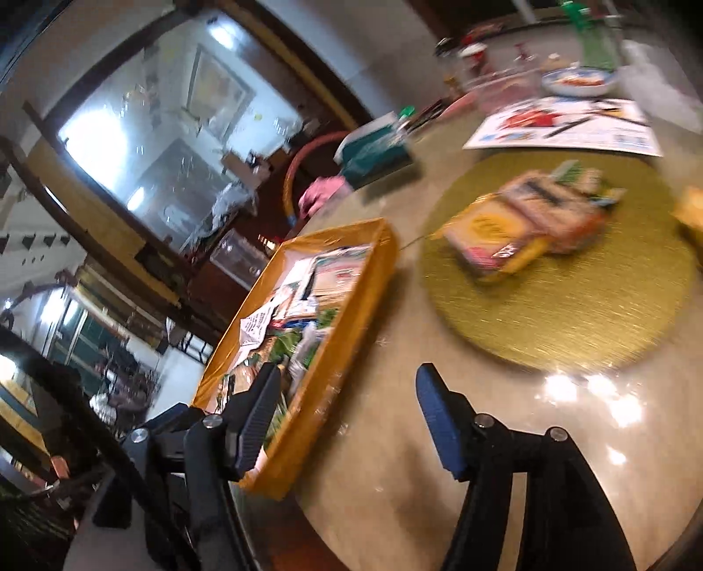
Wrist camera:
In this photo, of the surface at (436, 294) and the surface at (234, 330), the more distant one is the surface at (234, 330).
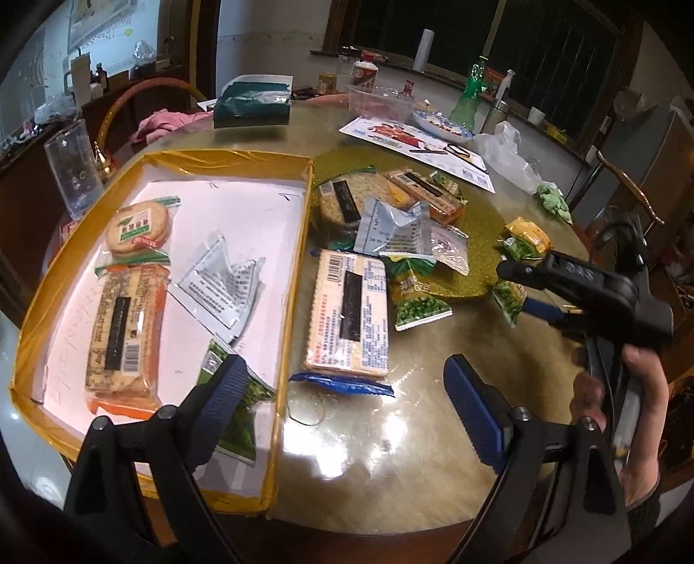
In this photo, of the surface at (427, 272) and the surface at (425, 429), the more distant one is the surface at (427, 272).
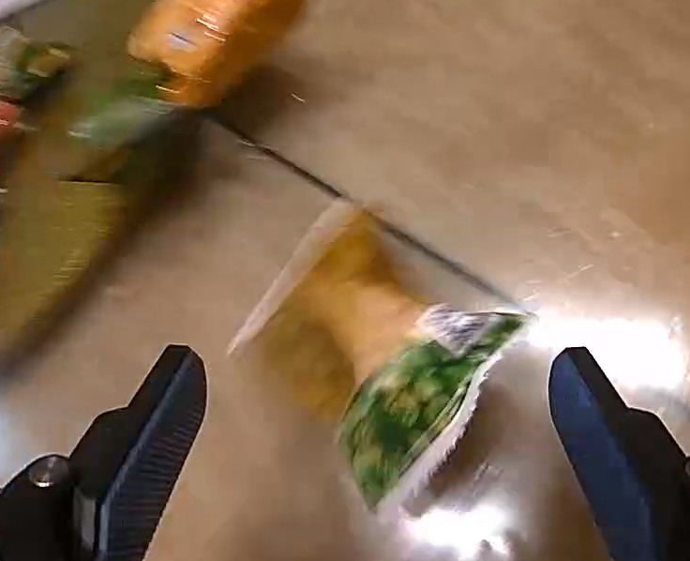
In this photo, of the surface at (193, 91) and the surface at (170, 155), the more distant one is the surface at (170, 155).
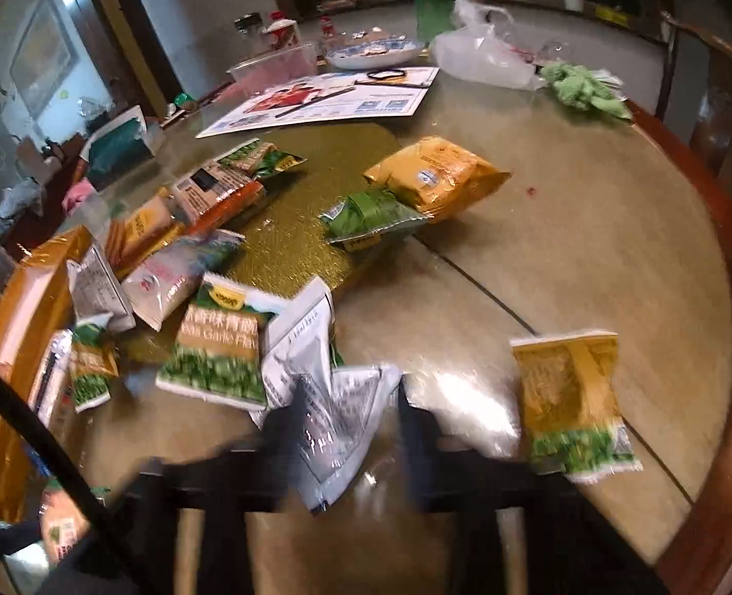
In this photo, of the surface at (475, 301) and the surface at (242, 489), the more distant one is the surface at (475, 301).
